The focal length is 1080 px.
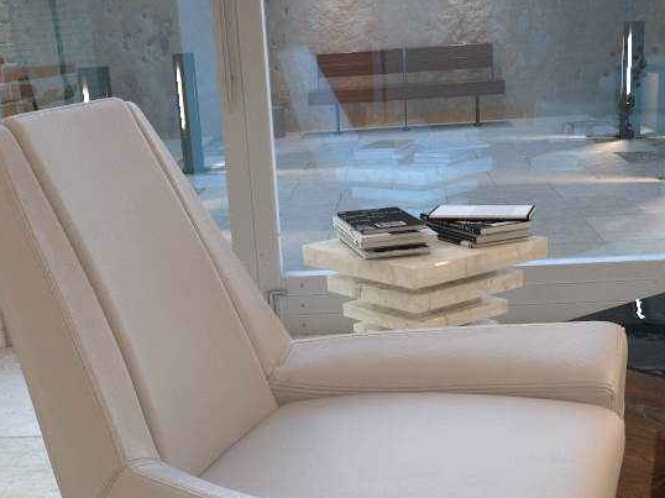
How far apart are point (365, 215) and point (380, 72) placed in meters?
0.97

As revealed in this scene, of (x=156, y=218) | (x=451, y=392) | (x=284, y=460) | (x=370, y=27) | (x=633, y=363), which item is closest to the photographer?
(x=284, y=460)

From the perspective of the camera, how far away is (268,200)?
3994 millimetres

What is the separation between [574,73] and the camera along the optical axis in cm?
391

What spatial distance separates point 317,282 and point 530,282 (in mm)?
785

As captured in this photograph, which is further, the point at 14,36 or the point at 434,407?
the point at 14,36

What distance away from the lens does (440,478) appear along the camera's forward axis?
5.32 feet

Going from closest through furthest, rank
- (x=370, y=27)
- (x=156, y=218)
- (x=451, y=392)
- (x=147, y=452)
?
(x=147, y=452) < (x=156, y=218) < (x=451, y=392) < (x=370, y=27)

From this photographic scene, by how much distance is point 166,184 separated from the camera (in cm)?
195

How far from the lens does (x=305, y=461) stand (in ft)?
5.70

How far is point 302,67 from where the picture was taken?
3.96 meters

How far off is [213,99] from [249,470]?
2.45 m

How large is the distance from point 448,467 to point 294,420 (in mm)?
385

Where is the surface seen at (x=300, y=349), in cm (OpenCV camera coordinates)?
(-6, 19, 210)

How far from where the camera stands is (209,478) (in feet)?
5.66

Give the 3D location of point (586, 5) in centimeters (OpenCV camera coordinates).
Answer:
(86, -81, 387)

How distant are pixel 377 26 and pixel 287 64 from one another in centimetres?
34

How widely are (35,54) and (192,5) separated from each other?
597mm

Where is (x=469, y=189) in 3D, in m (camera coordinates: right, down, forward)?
(0.49, -0.21, 4.01)

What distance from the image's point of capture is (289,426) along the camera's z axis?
6.29 feet

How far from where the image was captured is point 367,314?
3.10 meters

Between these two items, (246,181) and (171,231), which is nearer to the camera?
(171,231)

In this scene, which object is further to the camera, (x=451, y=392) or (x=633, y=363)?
(x=633, y=363)
